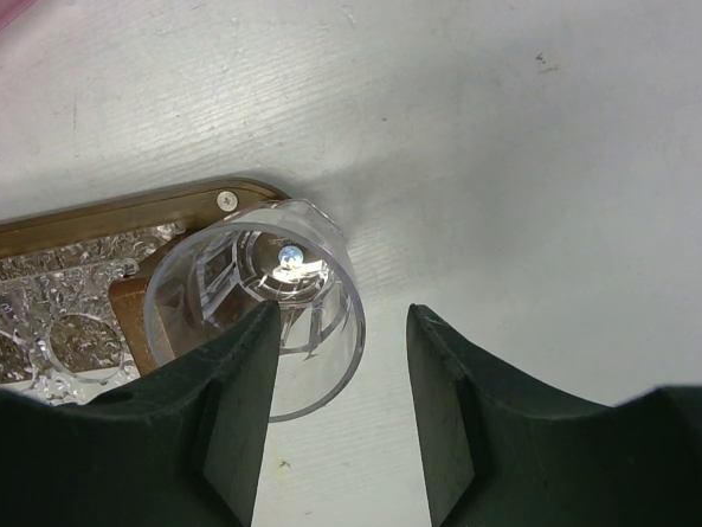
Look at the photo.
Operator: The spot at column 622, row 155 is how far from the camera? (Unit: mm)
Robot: 258mm
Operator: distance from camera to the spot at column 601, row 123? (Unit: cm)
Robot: 25.3cm
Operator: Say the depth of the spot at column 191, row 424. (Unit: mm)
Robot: 66mm
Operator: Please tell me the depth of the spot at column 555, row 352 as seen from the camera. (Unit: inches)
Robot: 11.9in
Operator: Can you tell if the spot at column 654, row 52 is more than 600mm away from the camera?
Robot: no
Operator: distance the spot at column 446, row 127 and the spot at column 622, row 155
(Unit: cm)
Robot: 10.0cm
